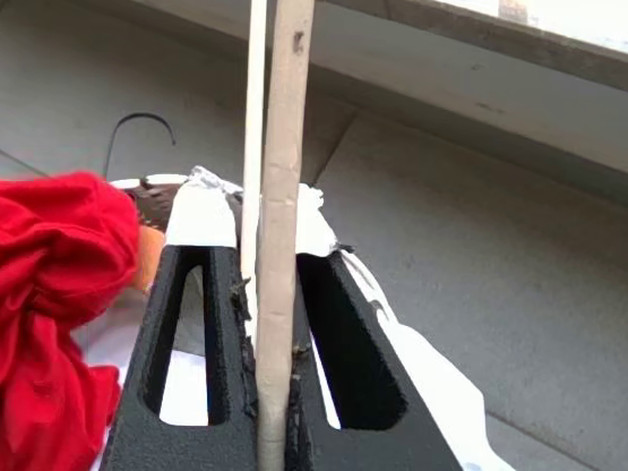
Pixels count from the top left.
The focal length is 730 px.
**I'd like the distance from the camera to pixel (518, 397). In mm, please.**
Close to 735 mm.

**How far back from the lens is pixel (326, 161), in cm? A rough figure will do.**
I'd estimate 85 cm.

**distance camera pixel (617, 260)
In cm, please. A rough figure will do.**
It's 74 cm away.

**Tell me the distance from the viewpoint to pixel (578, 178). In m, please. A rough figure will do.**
About 0.75 m.

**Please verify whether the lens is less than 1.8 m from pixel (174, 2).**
yes

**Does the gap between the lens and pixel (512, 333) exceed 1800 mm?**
no

